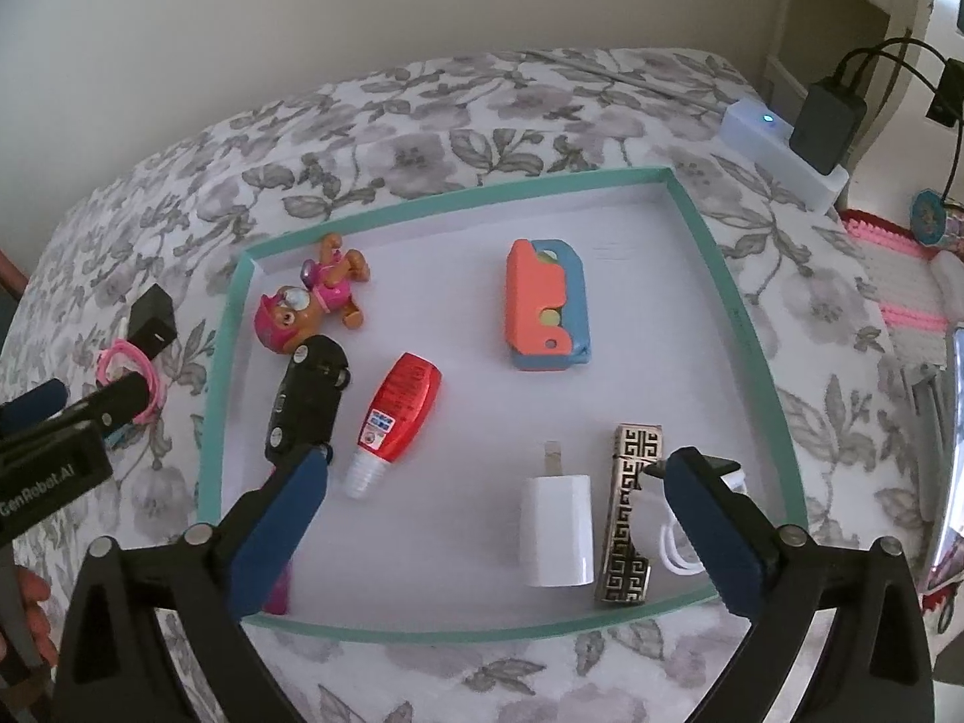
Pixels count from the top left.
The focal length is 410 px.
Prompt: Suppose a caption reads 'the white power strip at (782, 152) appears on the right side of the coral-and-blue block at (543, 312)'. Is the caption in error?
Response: No

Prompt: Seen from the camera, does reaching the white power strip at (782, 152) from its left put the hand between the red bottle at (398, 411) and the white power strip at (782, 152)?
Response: Yes

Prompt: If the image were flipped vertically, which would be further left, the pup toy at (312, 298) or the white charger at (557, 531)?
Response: The pup toy

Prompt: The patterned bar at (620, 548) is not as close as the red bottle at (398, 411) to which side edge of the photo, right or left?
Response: Left

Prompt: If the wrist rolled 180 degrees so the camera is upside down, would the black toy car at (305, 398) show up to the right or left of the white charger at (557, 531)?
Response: Right

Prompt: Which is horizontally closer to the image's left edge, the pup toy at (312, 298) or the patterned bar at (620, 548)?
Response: The pup toy

